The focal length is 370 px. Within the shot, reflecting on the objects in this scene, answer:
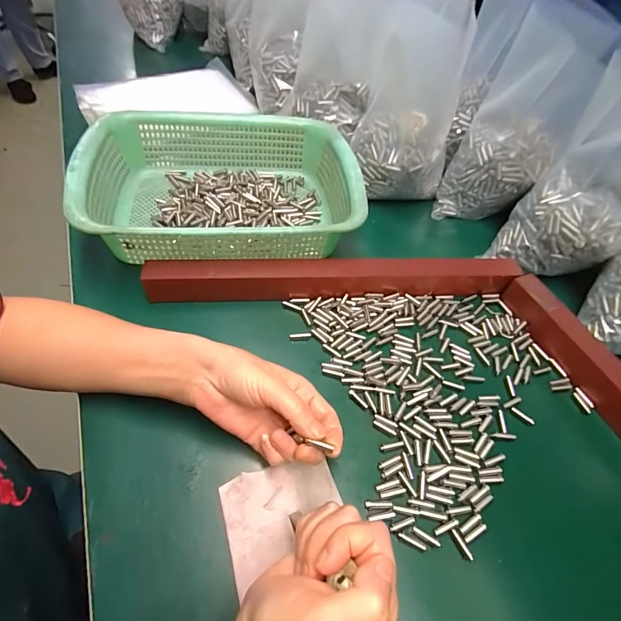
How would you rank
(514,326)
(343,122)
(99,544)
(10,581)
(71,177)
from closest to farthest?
(10,581) < (99,544) < (71,177) < (514,326) < (343,122)

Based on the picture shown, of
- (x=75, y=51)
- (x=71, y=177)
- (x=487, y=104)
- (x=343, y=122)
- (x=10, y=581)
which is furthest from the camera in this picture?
(x=75, y=51)

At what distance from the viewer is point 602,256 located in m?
0.385

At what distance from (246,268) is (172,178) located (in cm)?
20.5

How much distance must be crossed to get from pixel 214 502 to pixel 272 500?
0.142 ft

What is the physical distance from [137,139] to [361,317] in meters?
0.359

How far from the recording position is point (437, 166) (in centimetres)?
47.7

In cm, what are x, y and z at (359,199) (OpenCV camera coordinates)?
(5.3, -11.9, 39.5)

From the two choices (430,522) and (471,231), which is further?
(471,231)

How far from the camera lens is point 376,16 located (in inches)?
17.62

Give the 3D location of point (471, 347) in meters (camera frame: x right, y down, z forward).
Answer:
(0.167, 0.039, 0.382)

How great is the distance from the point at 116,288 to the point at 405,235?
0.374 metres

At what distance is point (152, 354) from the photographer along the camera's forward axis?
28.5cm

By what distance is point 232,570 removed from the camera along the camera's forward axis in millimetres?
252

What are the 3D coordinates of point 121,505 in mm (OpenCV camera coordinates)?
(-139, 144, 272)

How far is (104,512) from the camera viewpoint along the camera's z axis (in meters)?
0.268

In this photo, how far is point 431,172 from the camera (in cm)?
47.7

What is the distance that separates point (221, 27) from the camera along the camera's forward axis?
0.699m

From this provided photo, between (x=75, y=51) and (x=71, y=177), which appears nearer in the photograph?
(x=71, y=177)

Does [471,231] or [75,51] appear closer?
[471,231]

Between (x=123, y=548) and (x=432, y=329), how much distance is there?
32.8 centimetres

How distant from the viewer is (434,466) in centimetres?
30.6

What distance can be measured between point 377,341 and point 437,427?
98 mm
